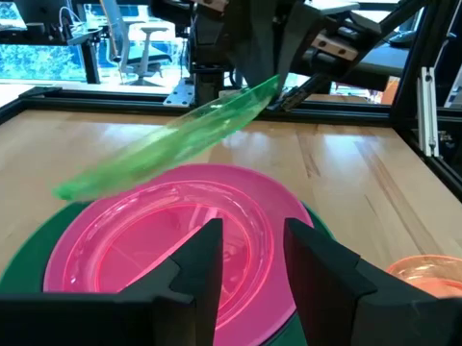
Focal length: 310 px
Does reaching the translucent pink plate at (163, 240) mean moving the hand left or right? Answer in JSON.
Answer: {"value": "left"}
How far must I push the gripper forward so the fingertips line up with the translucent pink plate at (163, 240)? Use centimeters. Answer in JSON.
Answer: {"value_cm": 13.2}
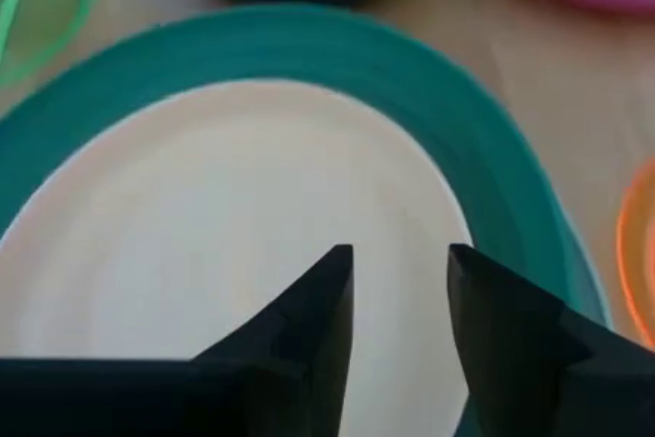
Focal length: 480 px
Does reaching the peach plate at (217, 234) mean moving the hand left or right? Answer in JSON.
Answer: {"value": "left"}
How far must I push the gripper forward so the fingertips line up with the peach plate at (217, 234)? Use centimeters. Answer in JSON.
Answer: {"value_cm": 10.0}
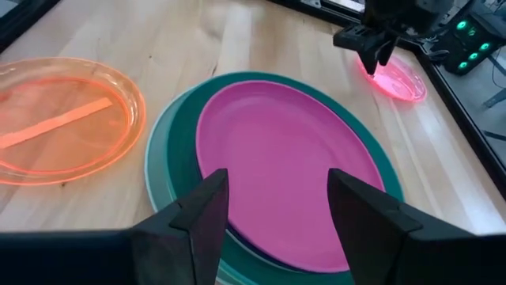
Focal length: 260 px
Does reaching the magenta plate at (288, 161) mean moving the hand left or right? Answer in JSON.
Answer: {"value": "right"}
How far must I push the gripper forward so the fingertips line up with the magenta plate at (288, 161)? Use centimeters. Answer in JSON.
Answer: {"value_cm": 12.1}
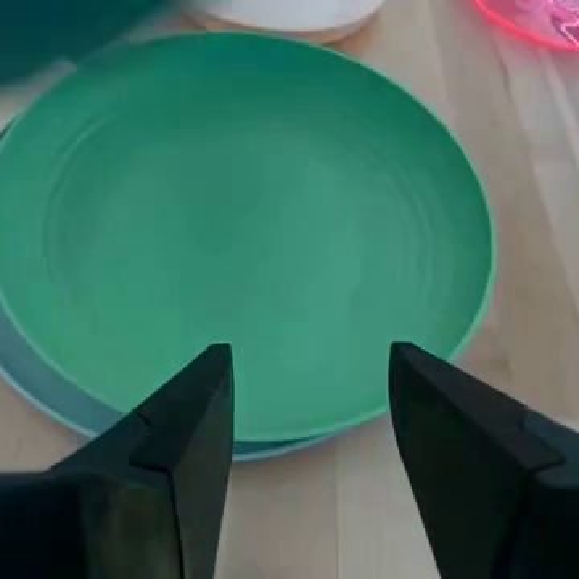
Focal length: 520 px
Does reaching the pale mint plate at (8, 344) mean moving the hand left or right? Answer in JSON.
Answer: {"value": "left"}
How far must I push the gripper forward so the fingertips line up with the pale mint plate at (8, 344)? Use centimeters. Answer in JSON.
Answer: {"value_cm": 10.8}
